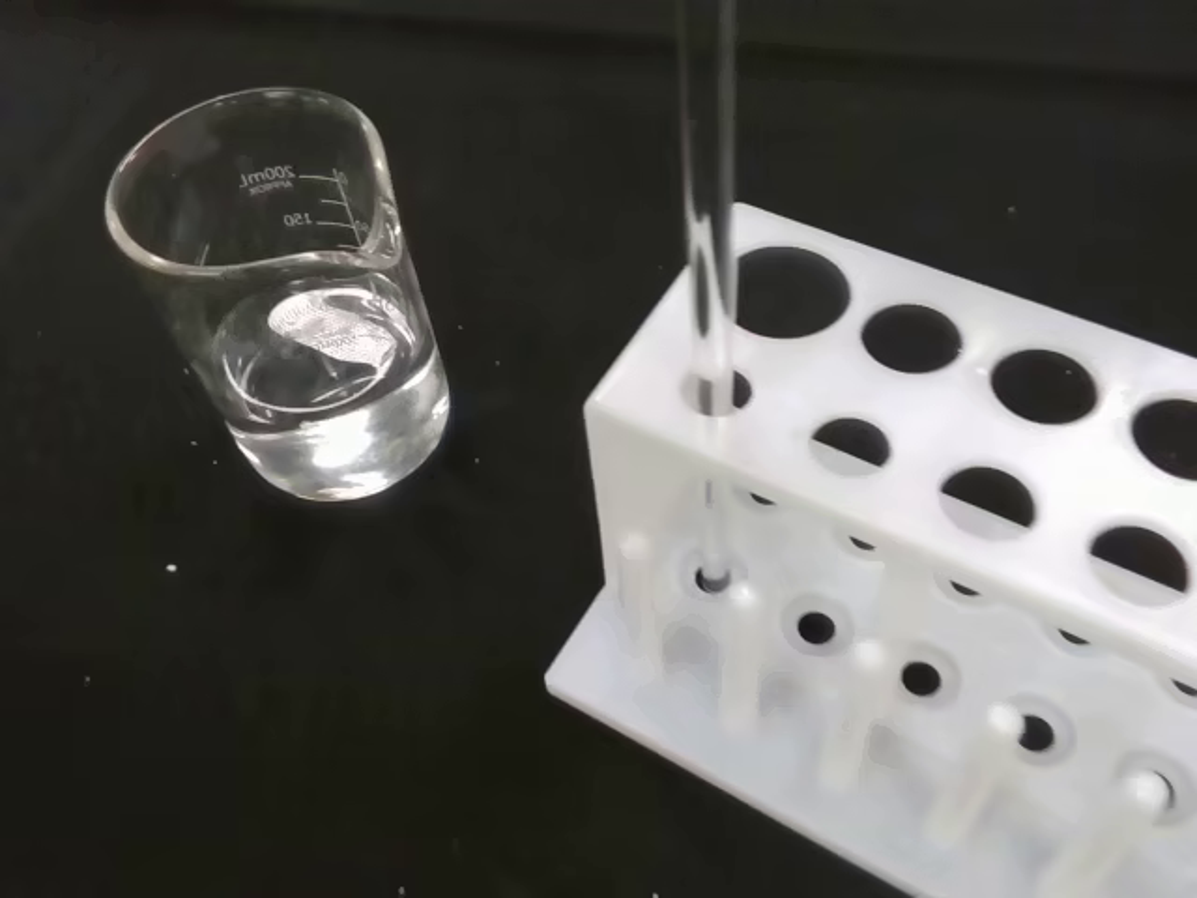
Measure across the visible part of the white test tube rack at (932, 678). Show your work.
Real span ≈ 13.2 cm
Opposite edges: (825, 844), (1010, 296)
Apparent span = √((1010 - 825)² + (844 - 296)²) = 578 px
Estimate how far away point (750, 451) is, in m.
0.23
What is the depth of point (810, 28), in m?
0.45
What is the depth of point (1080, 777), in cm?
27.1
